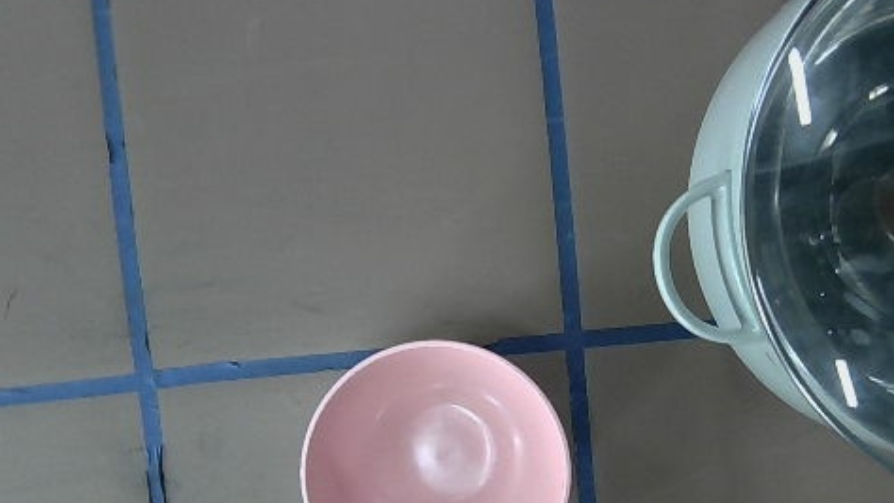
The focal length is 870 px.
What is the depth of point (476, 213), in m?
0.478
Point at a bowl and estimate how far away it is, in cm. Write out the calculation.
Pixel: (436, 471)
Opposite edges: (300, 473), (570, 473)
Size in the image = 570 - 300 = 270 px
Physical size ≈ 13.4 cm
Distance from the camera = focal length × physical size / size in the image = 870 × 13.4 / 270 = 43.2 cm
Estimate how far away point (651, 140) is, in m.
0.475
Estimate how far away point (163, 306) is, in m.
0.481
